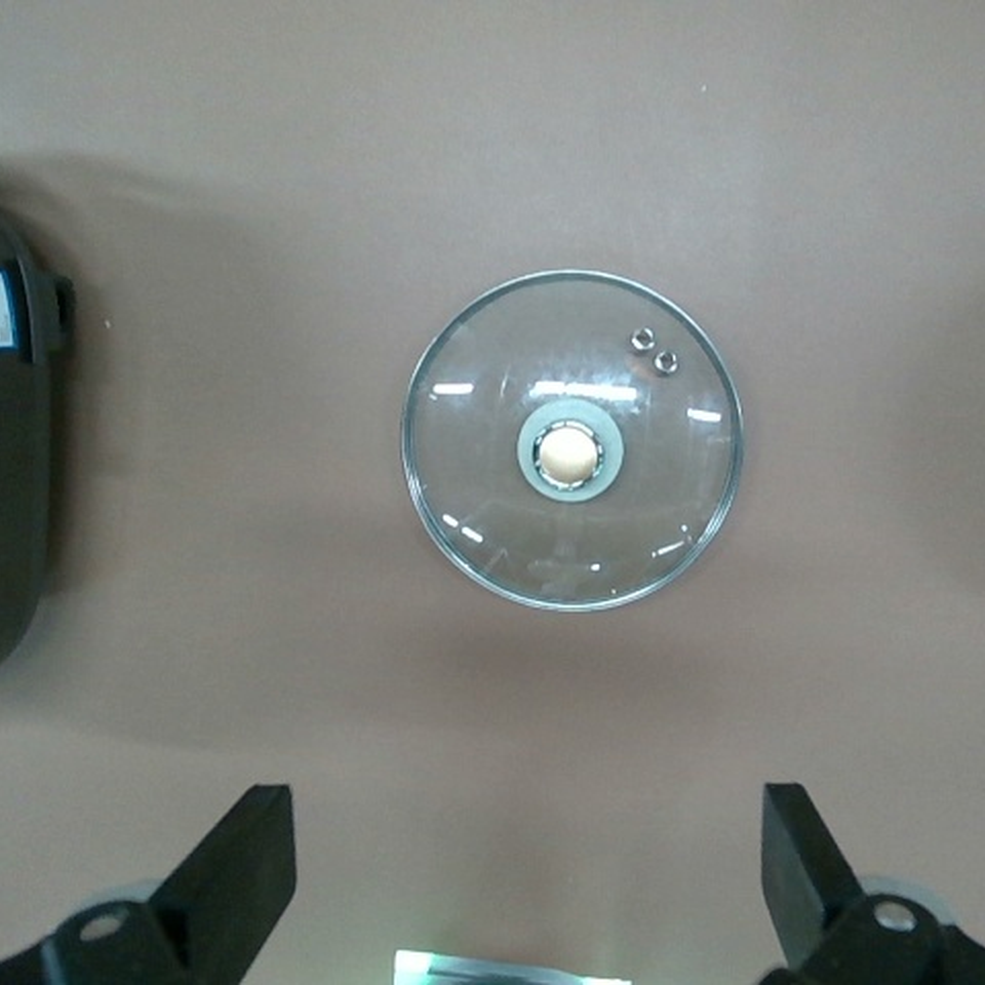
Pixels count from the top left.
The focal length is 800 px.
Using the gripper's own axes, the move from the fingertips to the lid located at <571, 429> is 0.3 centimeters to the right, 7.7 centimeters up and 36.7 centimeters forward.
